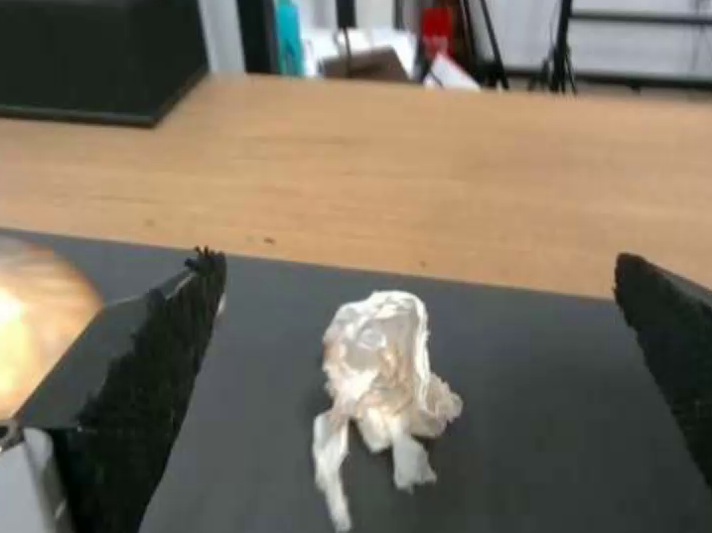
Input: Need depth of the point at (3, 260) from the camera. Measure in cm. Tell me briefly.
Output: Looking through the camera, the point at (3, 260) is about 23.7 cm away.
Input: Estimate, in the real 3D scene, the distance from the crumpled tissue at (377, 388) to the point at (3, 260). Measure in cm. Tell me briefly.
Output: The crumpled tissue at (377, 388) and the point at (3, 260) are 18.1 cm apart.
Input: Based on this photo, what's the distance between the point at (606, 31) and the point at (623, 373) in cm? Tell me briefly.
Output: The Euclidean distance from the point at (606, 31) to the point at (623, 373) measures 270.5 cm.
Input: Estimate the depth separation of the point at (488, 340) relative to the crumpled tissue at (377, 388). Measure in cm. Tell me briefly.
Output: The extra depth of the point at (488, 340) over the crumpled tissue at (377, 388) is 5.2 cm.
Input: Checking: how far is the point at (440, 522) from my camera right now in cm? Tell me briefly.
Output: The range from the camera to the point at (440, 522) is 20.1 cm.
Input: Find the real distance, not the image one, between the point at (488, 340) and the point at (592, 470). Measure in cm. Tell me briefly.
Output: As the crow flies, the point at (488, 340) to the point at (592, 470) is 7.4 cm.
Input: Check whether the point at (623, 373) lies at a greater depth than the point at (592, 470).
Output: yes
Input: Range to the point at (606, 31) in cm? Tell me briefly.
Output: Measured from the camera, the point at (606, 31) is 246.5 cm away.
